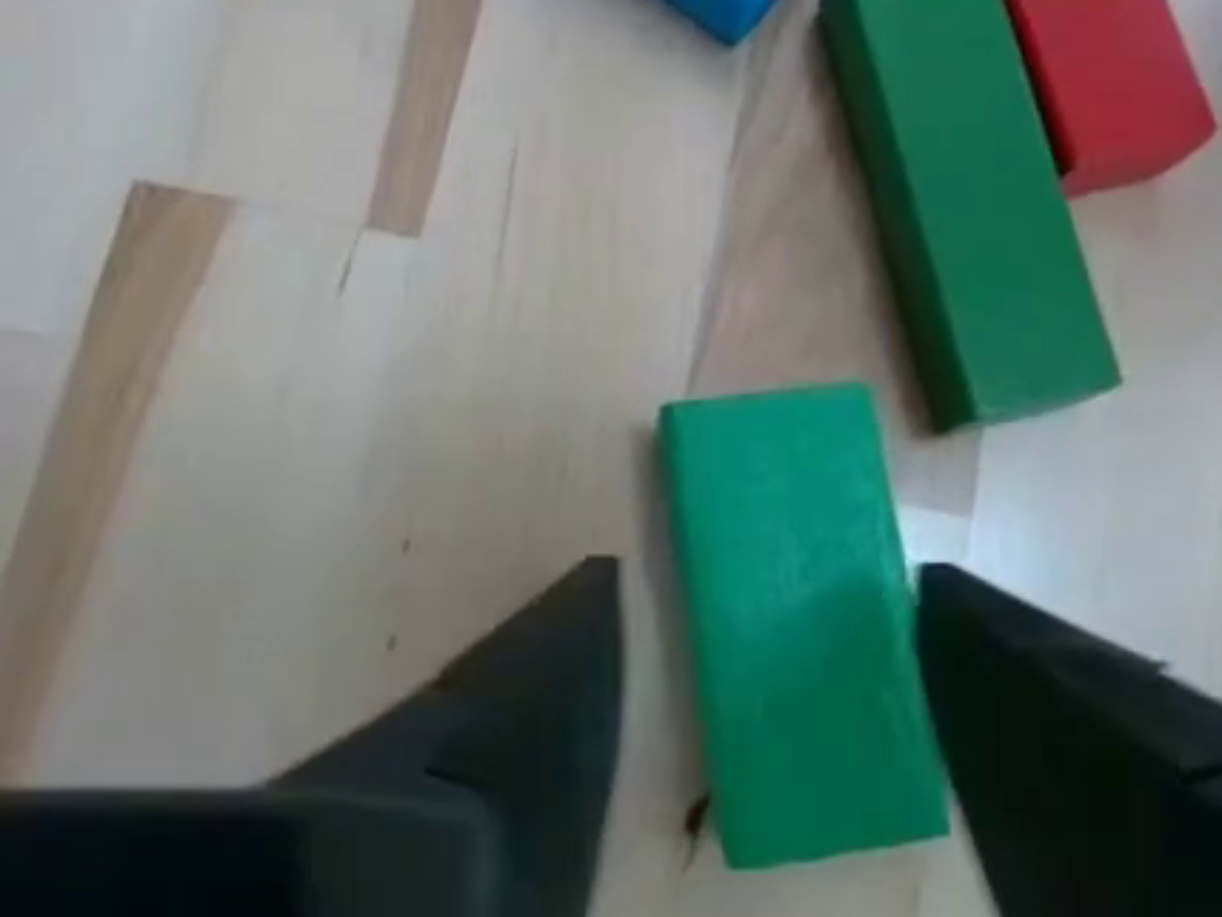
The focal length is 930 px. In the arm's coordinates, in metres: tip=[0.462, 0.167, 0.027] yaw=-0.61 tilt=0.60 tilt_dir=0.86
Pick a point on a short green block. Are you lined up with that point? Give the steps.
Short green block: at (798, 621)
Spot straight below the gripper: (775, 601)
Offset right in the picture ≈ 0.003 m
Offset up in the picture ≈ -0.002 m
Picture right, in the arm's axes = (cos(yaw), sin(yaw)) = (cos(-0.61), sin(-0.61)) = (0.820, -0.573)
Picture up, in the arm's axes = (-sin(yaw), cos(yaw)) = (0.573, 0.820)
Move = offset right × picture right + offset up × picture up = 0.003 × (0.820, -0.573) + (-0.002) × (0.573, 0.820) = (0.001, -0.003) m
Goal = tip + move = (0.462, 0.167) + (0.001, -0.003) = (0.463, 0.164) m
Length of the move = √(0.001² + (-0.003)²) = 0.003 m
Lined up (within 0.02 m)? 0.003 < 0.02, so yes
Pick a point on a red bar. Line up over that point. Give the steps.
Red bar: at (1092, 38)
Spot straight below the gripper: (775, 601)
Offset right in the picture ≈ 0.048 m
Offset up in the picture ≈ 0.083 m
Picture right, in the arm's axes = (cos(yaw), sin(yaw)) = (cos(-0.61), sin(-0.61)) = (0.820, -0.573)
Picture up, in the arm's axes = (-sin(yaw), cos(yaw)) = (0.573, 0.820)
Move = offset right × picture right + offset up × picture up = 0.048 × (0.820, -0.573) + 0.083 × (0.573, 0.820) = (0.087, 0.041) m
Goal = tip + move = (0.462, 0.167) + (0.087, 0.041) = (0.549, 0.208) m
Length of the move = √(0.087² + 0.041²) = 0.096 m
Lined up before moving (within 0.02 m)? 0.096 ≥ 0.02, so no
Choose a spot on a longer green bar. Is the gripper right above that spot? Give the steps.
Longer green bar: at (963, 181)
Spot straight below the gripper: (775, 601)
Offset right in the picture ≈ 0.028 m
Offset up in the picture ≈ 0.060 m
Picture right, in the arm's axes = (cos(yaw), sin(yaw)) = (cos(-0.61), sin(-0.61)) = (0.820, -0.573)
Picture up, in the arm's axes = (-sin(yaw), cos(yaw)) = (0.573, 0.820)
Move = offset right × picture right + offset up × picture up = 0.028 × (0.820, -0.573) + 0.060 × (0.573, 0.820) = (0.057, 0.033) m
Goal = tip + move = (0.462, 0.167) + (0.057, 0.033) = (0.519, 0.200) m
Length of the move = √(0.057² + 0.033²) = 0.066 m
Lined up (within 0.02 m)? 0.066 ≥ 0.02, so no
